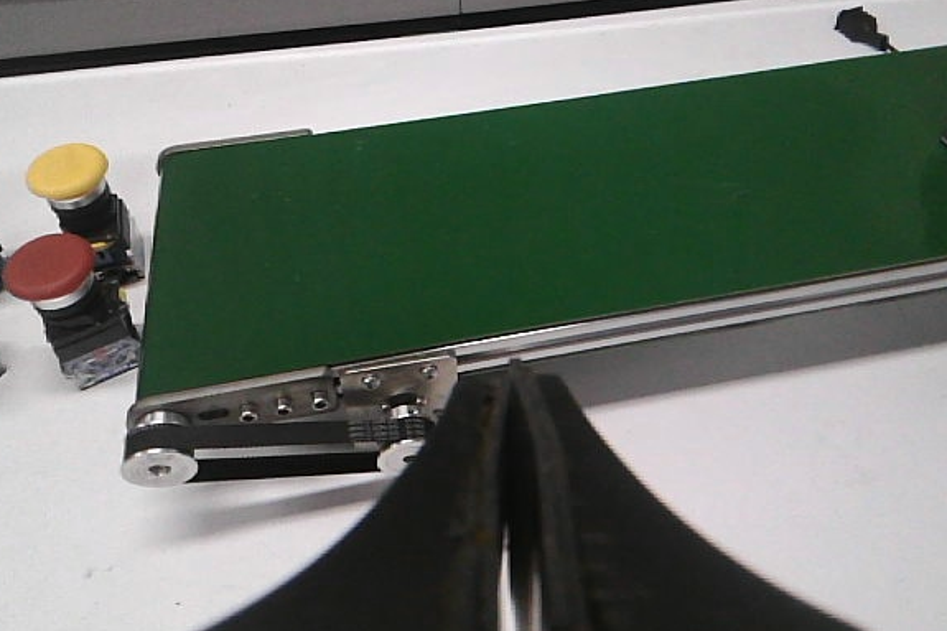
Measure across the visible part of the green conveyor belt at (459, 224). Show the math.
True span ~ 39.5 cm
Edges: (152, 276), (940, 143)
Span in the image = sqrt((940 - 152)**2 + (276 - 143)**2) = 799 px
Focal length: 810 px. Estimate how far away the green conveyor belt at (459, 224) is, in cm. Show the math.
Distance = focal length * true span / span in the image = 810 * 39.5 / 799 = 40.0 cm
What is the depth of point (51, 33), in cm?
57.1
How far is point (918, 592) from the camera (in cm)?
34.0
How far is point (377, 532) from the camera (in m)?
0.076
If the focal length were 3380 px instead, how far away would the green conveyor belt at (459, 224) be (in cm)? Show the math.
Distance = focal length * true span / span in the image = 3380 * 39.5 / 799 = 167.1 cm
